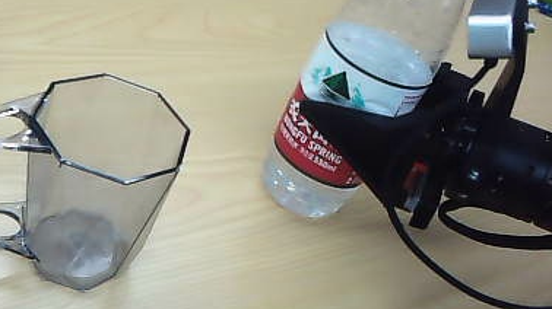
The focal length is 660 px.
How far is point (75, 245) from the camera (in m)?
0.35
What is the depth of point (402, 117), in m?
0.40
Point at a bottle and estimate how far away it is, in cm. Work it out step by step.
Pixel: (374, 60)
Opposite edges: (334, 20), (428, 82)
Apparent size = sqrt((428 - 334)^2 + (82 - 20)^2) = 113 px
Actual size: about 6.6 cm
Depth = focal length * actual size / apparent size = 660 * 6.6 / 113 = 38.5 cm
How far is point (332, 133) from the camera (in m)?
0.41
